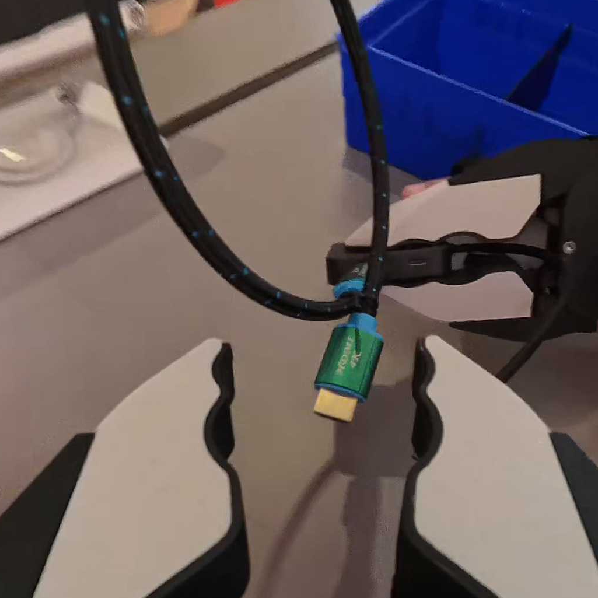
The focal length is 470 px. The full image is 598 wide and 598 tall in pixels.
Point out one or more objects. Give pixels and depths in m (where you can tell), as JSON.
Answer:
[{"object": "black braided cable", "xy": [132, 90]}, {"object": "white mount", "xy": [11, 175], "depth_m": 0.476}, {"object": "switch", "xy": [411, 263], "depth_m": 0.224}, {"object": "grey table", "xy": [11, 363], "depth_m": 0.355}, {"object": "blue bin", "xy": [527, 78], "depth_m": 0.447}]

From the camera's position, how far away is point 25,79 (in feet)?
1.23

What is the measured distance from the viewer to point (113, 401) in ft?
1.09

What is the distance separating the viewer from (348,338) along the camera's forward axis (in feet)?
0.56

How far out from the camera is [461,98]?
391 millimetres

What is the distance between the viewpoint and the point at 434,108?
1.359 ft

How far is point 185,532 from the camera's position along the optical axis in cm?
6.8

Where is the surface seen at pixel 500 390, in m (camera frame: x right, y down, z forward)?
(0.045, 0.021, 0.098)

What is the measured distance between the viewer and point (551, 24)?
1.653 feet

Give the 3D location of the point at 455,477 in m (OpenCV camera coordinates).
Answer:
(0.027, 0.031, 0.075)

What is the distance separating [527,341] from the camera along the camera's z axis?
0.23 m
